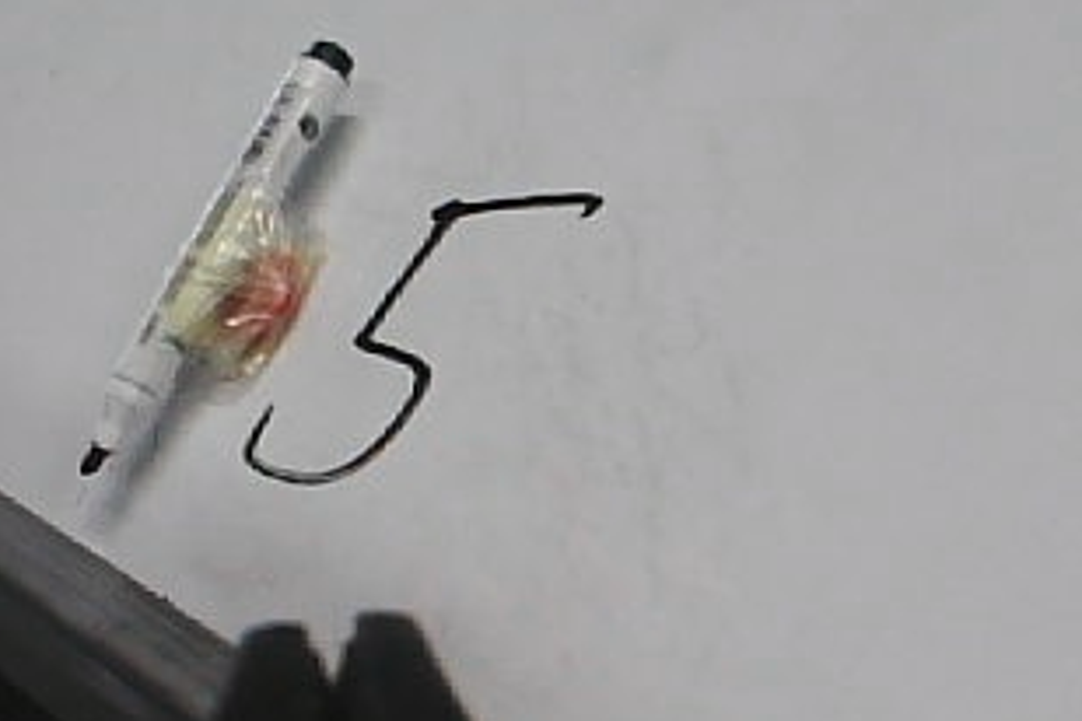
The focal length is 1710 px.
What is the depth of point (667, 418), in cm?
36.7
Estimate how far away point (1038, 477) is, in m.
0.31
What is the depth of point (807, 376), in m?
0.35
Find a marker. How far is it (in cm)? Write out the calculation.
Position in the image: (302, 110)
Edges: (87, 473), (336, 47)
Size in the image = sqrt((336 - 87)^2 + (473 - 47)^2) = 493 px
Actual size ≈ 13.6 cm
Depth = focal length * actual size / size in the image = 1710 * 13.6 / 493 = 47.2 cm
